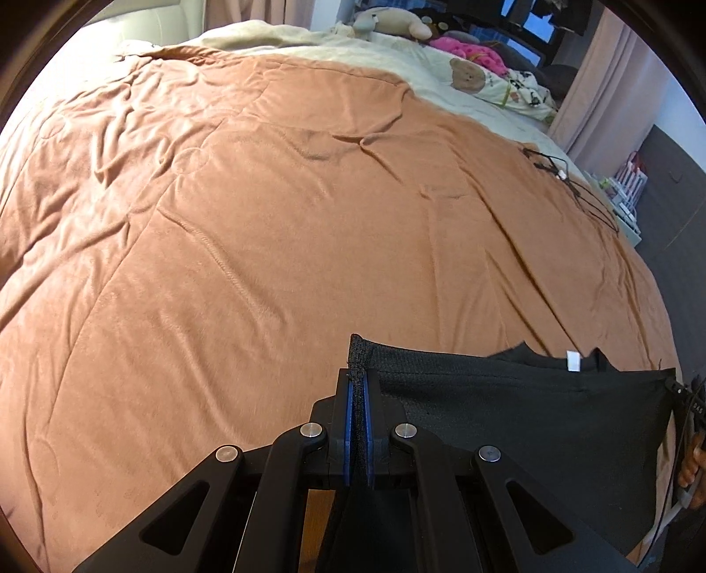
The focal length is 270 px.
distance from camera to pixel (425, 453):
0.066 m
distance from camera to pixel (183, 208):
0.226 m
distance from camera to pixel (422, 202):
0.295 m
distance from camera to pixel (510, 469):
0.055 m
distance from camera to pixel (293, 358):
0.178 m
distance from camera to pixel (271, 307):
0.194 m
pixel (535, 331) distance from lens:
0.238 m
